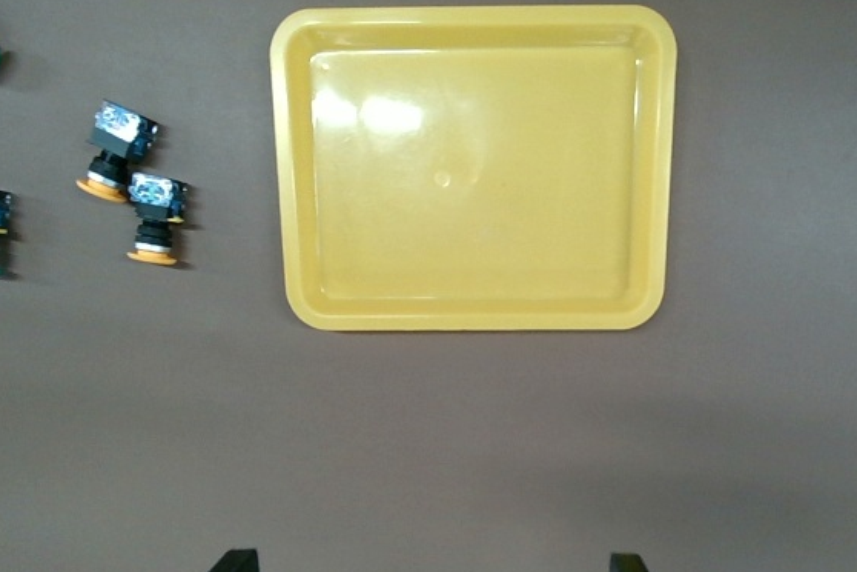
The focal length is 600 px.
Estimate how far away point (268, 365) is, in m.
0.568
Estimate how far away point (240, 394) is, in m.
0.574
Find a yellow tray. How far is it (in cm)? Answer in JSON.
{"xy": [476, 16], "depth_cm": 48.4}
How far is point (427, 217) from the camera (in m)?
0.538
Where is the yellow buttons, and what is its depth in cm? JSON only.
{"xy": [115, 148], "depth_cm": 50.5}
